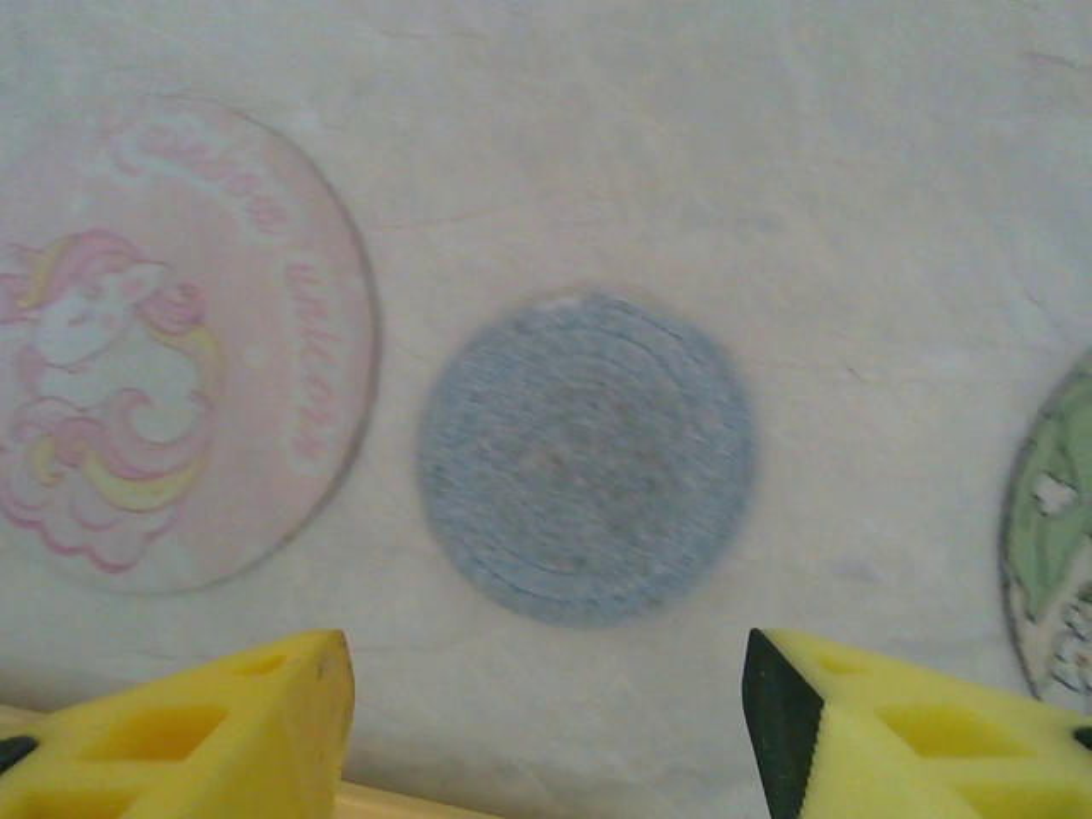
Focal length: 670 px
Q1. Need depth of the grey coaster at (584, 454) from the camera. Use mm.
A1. 212 mm

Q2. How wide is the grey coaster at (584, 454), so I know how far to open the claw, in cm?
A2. 10.7 cm

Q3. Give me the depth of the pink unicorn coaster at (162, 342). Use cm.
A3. 24.3 cm

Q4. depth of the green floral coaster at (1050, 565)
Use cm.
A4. 19.2 cm

